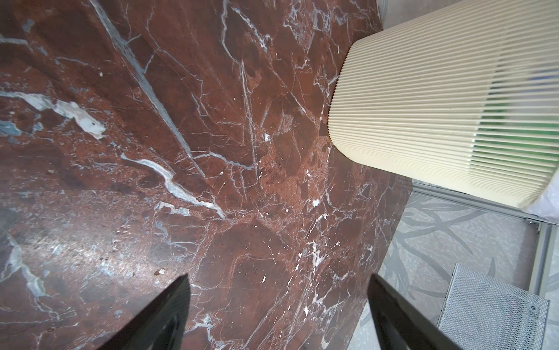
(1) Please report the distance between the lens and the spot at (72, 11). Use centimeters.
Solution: 14.0 cm
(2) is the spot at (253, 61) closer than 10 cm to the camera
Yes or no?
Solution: no
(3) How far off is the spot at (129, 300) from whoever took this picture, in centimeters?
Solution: 20.0 cm
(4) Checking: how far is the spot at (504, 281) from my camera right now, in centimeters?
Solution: 60.8 cm
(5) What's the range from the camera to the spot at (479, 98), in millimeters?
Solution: 203 mm
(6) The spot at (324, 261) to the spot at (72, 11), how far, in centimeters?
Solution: 49.8 cm
